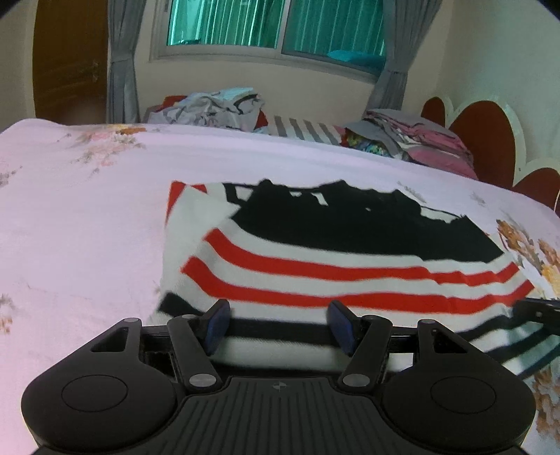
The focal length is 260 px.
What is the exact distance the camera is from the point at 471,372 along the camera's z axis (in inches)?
2.09

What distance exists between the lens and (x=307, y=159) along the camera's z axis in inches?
16.23

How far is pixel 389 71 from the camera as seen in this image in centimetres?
142.0

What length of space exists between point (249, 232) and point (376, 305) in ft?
0.418

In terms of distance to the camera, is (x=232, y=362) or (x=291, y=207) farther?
(x=291, y=207)

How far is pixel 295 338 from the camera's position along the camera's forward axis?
0.160m

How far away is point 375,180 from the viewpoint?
39.9 centimetres

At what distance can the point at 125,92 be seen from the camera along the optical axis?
127.4 centimetres

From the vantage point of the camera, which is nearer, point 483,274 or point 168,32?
point 483,274

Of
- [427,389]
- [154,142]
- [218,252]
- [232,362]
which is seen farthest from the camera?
[154,142]

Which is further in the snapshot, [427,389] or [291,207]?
[291,207]

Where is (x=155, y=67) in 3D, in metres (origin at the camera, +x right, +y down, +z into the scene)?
(-0.835, -1.171, 1.300)

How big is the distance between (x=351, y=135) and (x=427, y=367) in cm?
145.9

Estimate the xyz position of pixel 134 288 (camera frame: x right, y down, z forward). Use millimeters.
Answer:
(-115, 35, 180)

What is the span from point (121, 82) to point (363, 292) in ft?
6.058

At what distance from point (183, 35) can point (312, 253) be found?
6.299 ft

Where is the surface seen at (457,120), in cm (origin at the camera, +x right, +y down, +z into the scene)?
(110.9, -77.0, 123.3)

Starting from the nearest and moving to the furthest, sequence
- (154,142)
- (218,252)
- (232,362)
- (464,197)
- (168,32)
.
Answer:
(232,362) < (218,252) < (154,142) < (464,197) < (168,32)

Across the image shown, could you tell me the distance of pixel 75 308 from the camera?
0.501 ft

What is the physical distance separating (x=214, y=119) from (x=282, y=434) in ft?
4.245

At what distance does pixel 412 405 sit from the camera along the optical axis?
47 mm

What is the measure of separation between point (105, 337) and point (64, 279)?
0.156 m

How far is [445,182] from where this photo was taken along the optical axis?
0.481 m
